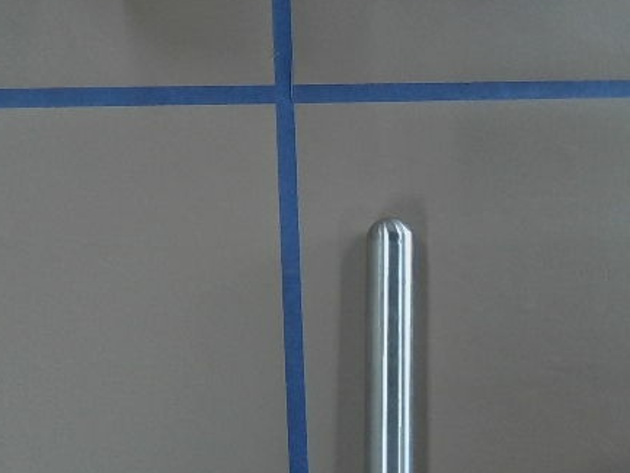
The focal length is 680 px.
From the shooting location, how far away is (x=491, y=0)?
14.35 inches

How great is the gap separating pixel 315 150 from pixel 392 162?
4.1 centimetres

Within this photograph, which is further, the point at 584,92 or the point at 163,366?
the point at 584,92

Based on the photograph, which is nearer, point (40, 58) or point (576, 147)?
point (40, 58)

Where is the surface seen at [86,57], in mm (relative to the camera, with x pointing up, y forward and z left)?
(91, 340, 115)

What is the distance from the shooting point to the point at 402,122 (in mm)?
359

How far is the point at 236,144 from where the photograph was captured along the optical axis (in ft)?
1.143

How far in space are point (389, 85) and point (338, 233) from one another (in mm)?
83

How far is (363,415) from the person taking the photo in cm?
35.5

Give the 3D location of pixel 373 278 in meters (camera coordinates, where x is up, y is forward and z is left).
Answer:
(-0.022, 0.348, -0.030)

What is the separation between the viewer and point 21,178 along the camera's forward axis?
336mm

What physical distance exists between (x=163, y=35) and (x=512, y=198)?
0.665 feet

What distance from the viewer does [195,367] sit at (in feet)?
1.133

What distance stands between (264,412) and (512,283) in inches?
5.85

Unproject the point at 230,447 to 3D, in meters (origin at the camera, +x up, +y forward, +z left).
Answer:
(-0.108, 0.347, 0.043)

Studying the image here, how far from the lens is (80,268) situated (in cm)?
33.9

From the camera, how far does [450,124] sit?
0.362 m

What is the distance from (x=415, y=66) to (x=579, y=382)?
0.192 m

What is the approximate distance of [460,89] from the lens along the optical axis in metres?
0.362

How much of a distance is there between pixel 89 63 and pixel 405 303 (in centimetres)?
20.1
